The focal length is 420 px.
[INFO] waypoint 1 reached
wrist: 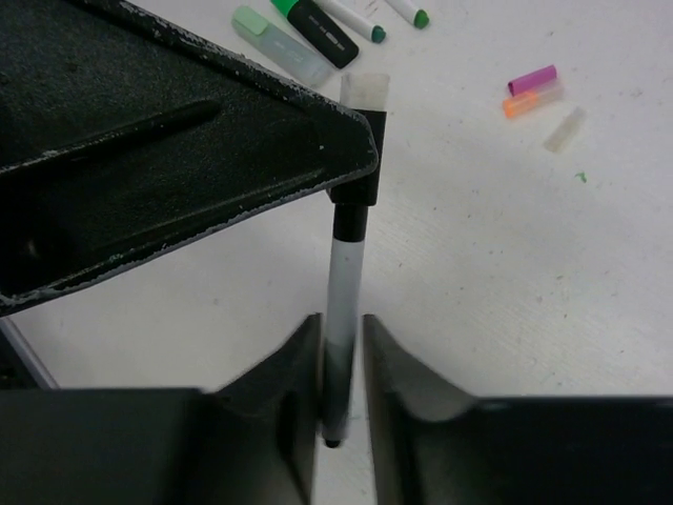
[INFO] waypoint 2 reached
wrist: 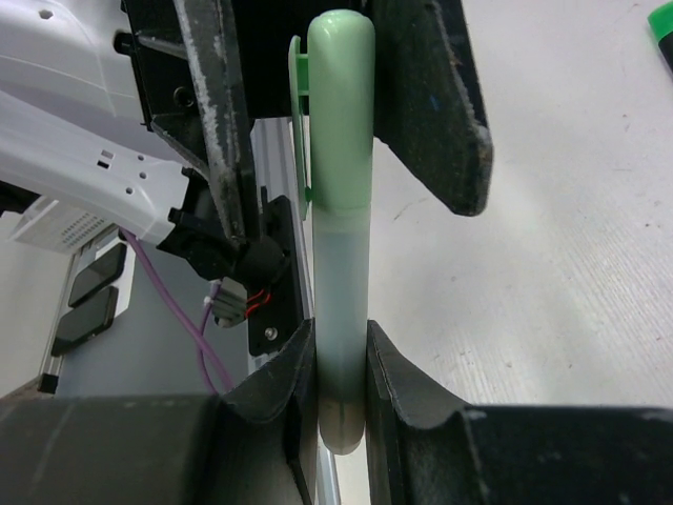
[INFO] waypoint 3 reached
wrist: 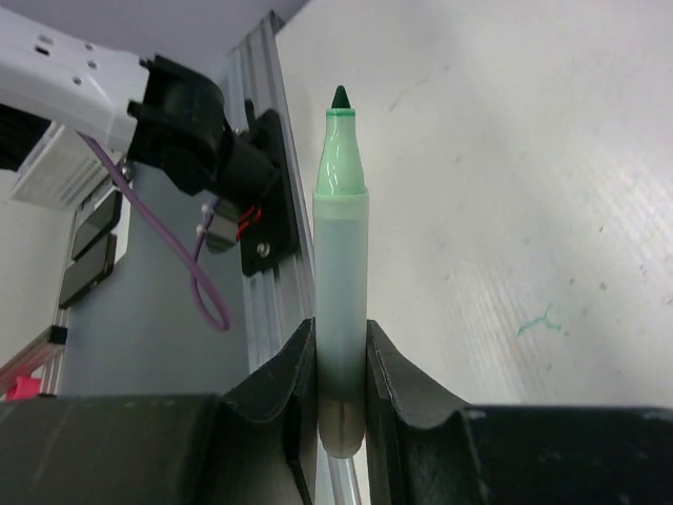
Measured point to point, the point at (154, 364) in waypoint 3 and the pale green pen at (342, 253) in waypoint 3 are 0.452 meters apart.
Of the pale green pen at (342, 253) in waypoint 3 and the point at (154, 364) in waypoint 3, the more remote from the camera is the point at (154, 364) in waypoint 3.
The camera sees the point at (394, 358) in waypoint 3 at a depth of 0.102 meters.
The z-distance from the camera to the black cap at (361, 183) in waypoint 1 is 0.099 meters.
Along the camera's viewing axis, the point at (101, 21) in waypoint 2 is 0.206 meters out.
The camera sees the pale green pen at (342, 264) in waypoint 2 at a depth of 0.097 meters.
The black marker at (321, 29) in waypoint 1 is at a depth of 0.341 meters.
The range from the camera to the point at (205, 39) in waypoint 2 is 0.063 meters.
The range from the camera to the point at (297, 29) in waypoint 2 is 0.123 meters.
